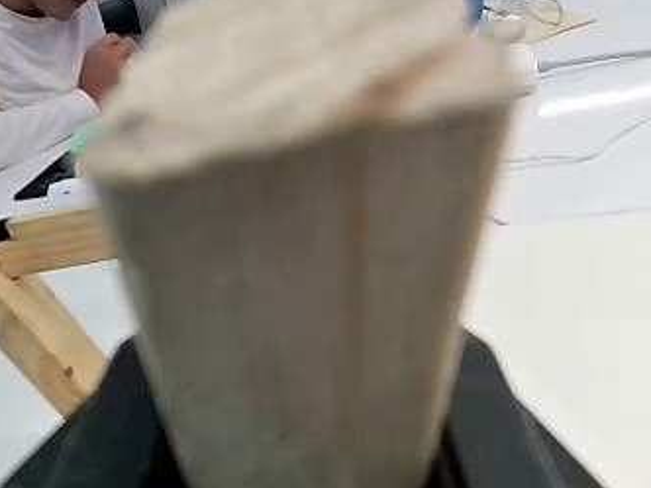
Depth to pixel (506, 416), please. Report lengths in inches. About 2.5 in.
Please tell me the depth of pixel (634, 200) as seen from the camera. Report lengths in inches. About 17.0 in.
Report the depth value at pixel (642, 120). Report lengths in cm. About 53.4 cm.
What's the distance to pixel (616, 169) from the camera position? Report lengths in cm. About 47.5 cm.
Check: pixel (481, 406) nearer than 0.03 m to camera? No.
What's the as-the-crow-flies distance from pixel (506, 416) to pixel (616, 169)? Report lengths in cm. About 46.3 cm.
